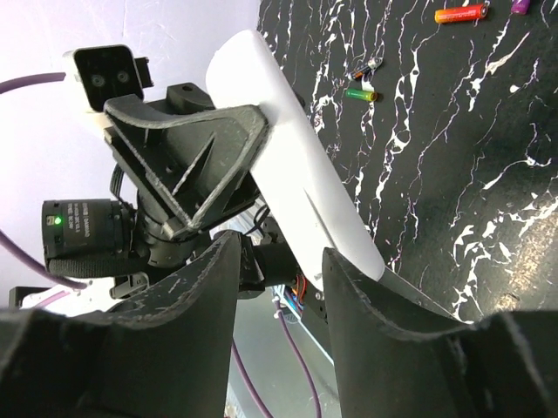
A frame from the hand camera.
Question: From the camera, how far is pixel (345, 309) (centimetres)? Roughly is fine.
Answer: 11 cm

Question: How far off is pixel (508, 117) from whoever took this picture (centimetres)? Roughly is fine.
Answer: 26 cm

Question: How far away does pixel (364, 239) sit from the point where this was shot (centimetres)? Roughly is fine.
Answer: 17 cm

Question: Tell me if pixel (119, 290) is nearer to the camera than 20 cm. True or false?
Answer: false

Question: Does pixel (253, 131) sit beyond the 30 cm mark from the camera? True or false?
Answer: false

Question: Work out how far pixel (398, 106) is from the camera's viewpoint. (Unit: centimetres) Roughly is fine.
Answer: 35 cm

